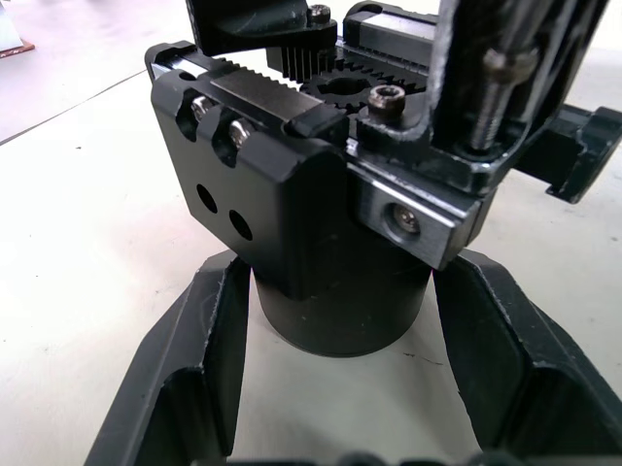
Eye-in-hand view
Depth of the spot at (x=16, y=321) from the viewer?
Approx. 11.1 centimetres.
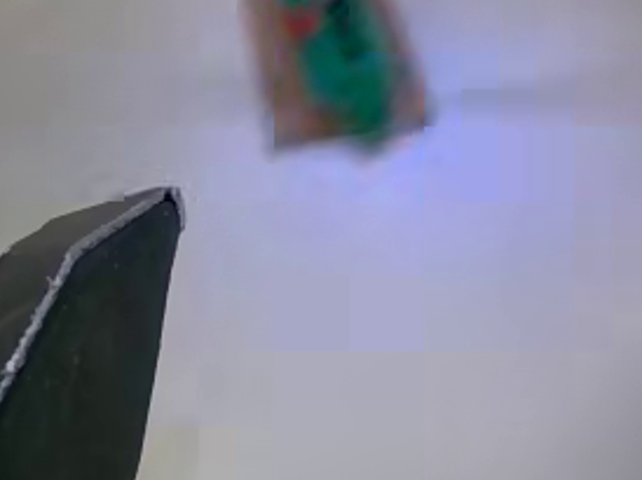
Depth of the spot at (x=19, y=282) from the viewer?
Approx. 7.6 centimetres.
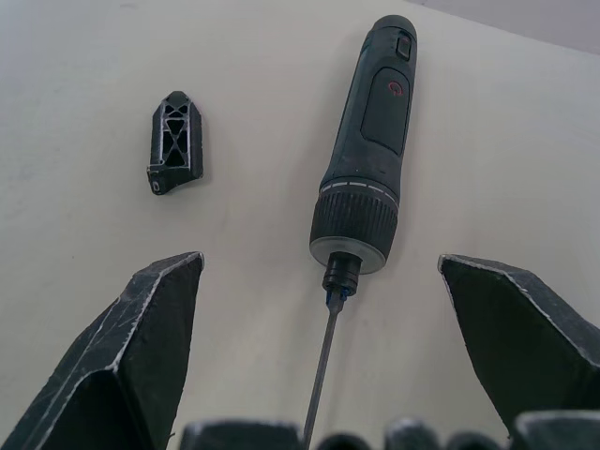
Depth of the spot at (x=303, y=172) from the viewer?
Approx. 20.3 centimetres.
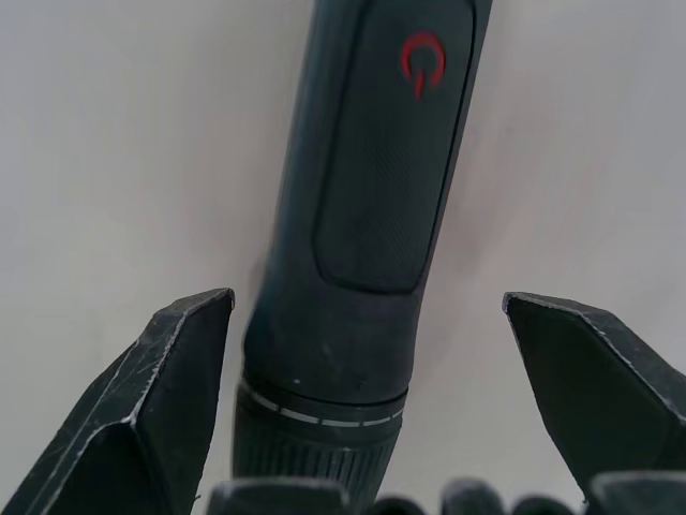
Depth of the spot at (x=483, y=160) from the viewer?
Approx. 10.3 centimetres.
